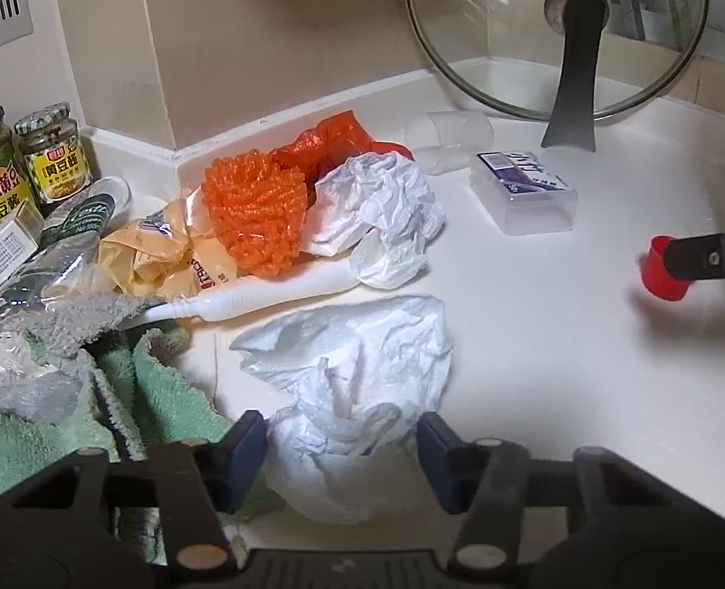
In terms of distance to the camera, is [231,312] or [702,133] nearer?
[231,312]

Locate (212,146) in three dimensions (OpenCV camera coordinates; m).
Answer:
(-0.109, -0.109, 0.328)

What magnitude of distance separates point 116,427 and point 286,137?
278mm

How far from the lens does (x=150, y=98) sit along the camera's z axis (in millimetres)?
306

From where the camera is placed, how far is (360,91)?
42.6 cm

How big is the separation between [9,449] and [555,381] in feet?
0.799

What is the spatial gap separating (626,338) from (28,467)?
0.953ft

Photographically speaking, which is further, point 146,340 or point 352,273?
point 352,273

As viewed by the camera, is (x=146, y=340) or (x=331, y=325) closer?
(x=331, y=325)

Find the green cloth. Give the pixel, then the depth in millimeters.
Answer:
(36, 438), 156 millimeters

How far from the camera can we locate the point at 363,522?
0.157m

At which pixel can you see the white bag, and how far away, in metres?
(356,387), 0.160 metres

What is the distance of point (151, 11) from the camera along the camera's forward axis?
255 mm

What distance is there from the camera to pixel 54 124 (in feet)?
1.176

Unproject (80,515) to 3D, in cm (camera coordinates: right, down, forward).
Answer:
(-4.7, 3.7, 6.3)

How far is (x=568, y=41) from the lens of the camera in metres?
0.373

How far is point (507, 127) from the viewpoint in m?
0.494

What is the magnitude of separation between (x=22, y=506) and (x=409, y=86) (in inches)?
19.40

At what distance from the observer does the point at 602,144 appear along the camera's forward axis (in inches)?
18.06

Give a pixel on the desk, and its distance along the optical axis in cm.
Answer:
(580, 361), 22.0 cm
